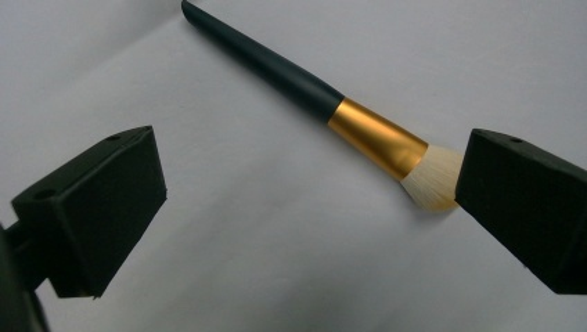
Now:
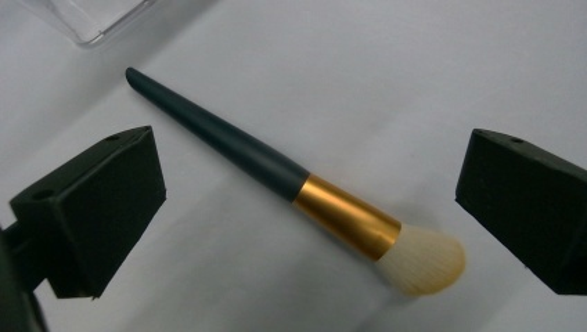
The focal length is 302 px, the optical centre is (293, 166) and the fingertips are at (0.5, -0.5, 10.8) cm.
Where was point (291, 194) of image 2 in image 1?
[326, 115]
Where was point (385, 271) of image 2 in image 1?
[411, 189]
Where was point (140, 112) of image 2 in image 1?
[190, 42]
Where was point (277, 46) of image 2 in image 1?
out of view
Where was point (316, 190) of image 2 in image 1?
[351, 110]
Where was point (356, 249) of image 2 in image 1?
[386, 169]
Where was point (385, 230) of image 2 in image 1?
[413, 147]
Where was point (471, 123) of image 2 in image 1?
[485, 70]
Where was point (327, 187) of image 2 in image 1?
[361, 109]
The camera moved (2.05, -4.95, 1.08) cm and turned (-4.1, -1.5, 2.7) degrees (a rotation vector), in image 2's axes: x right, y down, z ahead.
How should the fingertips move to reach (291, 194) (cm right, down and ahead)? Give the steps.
Match in image 1: (326, 115)
Lens distortion: small
Corrected for the turn = (326, 115) rotated by (4.1, 1.5, -2.7) degrees = (332, 91)
Shift in y = 91 - 194 = -103 px
Pixels from centre = 91 - 166 = -75 px
Depth = (focal length * move down - pixels from centre * move ahead) / shift = (302 * (-4.95) - (-75) * 1.08) / (-103) = (-1494.9 - (-81)) / (-103) = -1413.9 / (-103) = 13.7 cm
Right of the camera = (x - centre x) * depth / focal length = (291 - 293) * 13.7 / 302 = -0.1 cm
Down from the camera = (y - centre y) * depth / focal length = (194 - 166) * 13.7 / 302 = 1.3 cm
Offset = (right, down, depth) - fingertips = (-0.1, 1.3, 13.7) - (0.5, -0.5, 10.8) = (-0.6, 1.8, 2.9) cm
Is that point where the fingertips would close? no
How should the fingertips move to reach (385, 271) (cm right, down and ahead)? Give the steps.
Match in image 1: (411, 189)
Lens distortion: small
Corrected for the turn = (411, 189) rotated by (4.1, 1.5, -2.7) degrees = (420, 162)
Shift in y = 162 - 271 = -109 px
Pixels from centre = 162 - 166 = -4 px
Depth = (focal length * move down - pixels from centre * move ahead) / shift = (302 * (-4.95) - (-4) * 1.08) / (-109) = (-1494.9 - (-4.32)) / (-109) = -1490.58 / (-109) = 13.7 cm
Right of the camera = (x - centre x) * depth / focal length = (385 - 293) * 13.7 / 302 = 4.2 cm
Down from the camera = (y - centre y) * depth / focal length = (271 - 166) * 13.7 / 302 = 4.8 cm
Offset = (right, down, depth) - fingertips = (4.2, 4.8, 13.7) - (0.5, -0.5, 10.8) = (3.7, 5.3, 2.9) cm
Is that point where the fingertips would close? no
